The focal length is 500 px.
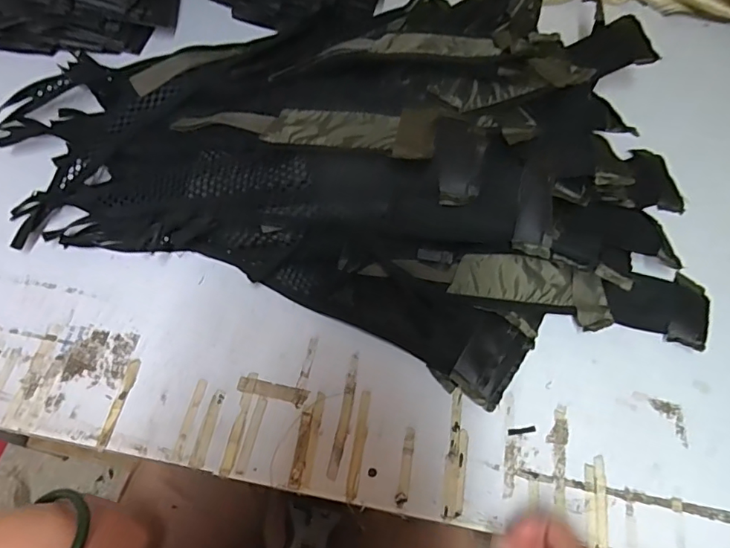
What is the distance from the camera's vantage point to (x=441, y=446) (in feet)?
1.511

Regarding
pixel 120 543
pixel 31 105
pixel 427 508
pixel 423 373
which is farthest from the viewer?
pixel 31 105

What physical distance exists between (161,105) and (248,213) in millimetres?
170

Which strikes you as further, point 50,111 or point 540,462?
point 50,111

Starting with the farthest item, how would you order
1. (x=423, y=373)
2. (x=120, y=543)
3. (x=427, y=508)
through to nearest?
(x=423, y=373) → (x=427, y=508) → (x=120, y=543)

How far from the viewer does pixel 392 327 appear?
1.672ft

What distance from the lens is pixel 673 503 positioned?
45.0cm

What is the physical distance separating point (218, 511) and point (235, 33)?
63.2 cm

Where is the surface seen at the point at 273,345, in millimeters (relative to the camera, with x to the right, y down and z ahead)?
(-92, 73, 494)

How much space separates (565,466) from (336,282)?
0.282 metres

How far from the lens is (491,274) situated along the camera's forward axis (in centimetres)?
51.3

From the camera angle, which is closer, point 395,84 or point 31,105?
point 395,84

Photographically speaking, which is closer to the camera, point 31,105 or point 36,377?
point 36,377

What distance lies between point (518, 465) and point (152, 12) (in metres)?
0.680

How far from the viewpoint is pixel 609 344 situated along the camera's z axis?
0.513 meters

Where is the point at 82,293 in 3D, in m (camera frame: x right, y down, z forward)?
(-0.294, 0.021, 0.505)

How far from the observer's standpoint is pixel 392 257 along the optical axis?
51.2 centimetres

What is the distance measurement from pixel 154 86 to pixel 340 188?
0.805 feet

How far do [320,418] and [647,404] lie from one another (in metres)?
0.325

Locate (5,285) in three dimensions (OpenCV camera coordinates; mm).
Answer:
(-372, 12, 501)

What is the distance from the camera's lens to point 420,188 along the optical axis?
46.3cm

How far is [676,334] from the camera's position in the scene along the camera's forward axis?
1.687 feet

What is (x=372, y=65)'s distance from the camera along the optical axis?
503 mm
